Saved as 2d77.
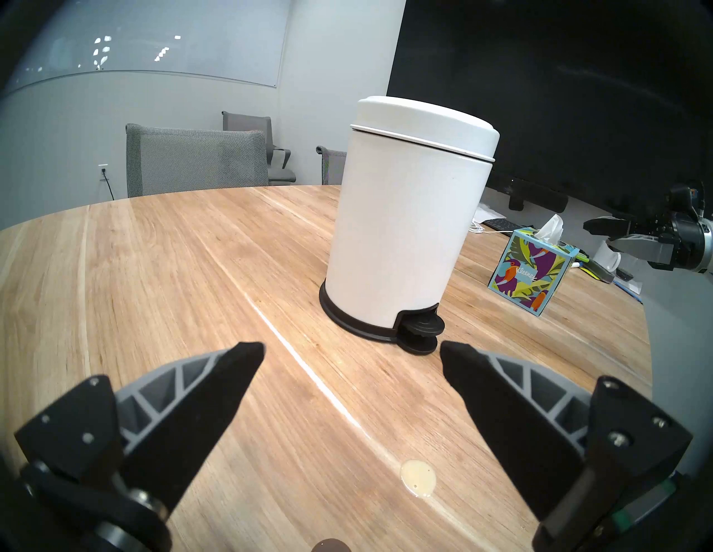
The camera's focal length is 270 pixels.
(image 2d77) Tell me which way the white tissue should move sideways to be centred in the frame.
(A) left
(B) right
(A) left

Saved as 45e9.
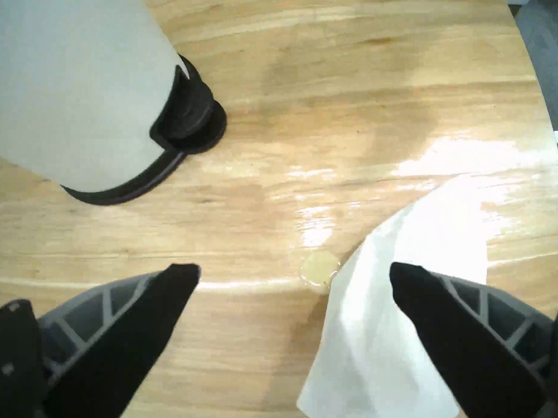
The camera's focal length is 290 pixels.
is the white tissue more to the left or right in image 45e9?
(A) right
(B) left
(A) right

